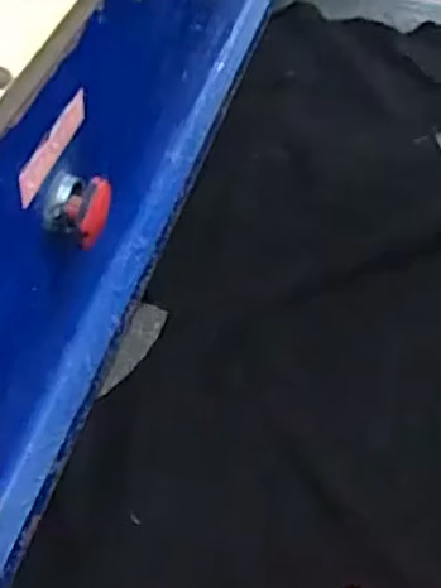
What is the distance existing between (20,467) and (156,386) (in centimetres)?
18.5

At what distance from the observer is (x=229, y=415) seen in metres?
0.62

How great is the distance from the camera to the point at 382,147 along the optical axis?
0.84 m

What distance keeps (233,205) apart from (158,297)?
12.8 cm

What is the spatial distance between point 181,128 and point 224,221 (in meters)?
0.10

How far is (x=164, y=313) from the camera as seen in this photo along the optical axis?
25.92 inches

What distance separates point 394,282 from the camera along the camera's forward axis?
2.369ft

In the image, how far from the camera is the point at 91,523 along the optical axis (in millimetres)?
513

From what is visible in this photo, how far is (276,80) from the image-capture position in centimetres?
90.1

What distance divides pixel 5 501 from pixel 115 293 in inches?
6.85

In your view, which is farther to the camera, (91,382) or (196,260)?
(196,260)

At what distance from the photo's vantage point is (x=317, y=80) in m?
0.92

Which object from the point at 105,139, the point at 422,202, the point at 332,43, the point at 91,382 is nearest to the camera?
the point at 91,382

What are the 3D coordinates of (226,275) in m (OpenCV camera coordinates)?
(0.005, -0.015, 0.701)

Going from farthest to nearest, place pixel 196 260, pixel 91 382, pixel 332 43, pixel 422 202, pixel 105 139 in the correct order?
pixel 332 43 > pixel 422 202 > pixel 196 260 > pixel 105 139 > pixel 91 382

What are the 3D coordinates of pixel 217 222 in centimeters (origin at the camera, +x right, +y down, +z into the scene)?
(-0.3, -6.4, 72.3)

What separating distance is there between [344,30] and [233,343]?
52.4 centimetres

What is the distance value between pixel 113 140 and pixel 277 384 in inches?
9.22

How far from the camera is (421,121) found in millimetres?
874

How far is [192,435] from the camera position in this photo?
1.944ft

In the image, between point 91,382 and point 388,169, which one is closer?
point 91,382

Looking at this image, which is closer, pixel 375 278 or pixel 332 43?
pixel 375 278

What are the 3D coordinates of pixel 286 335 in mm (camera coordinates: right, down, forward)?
(56, 36, 686)
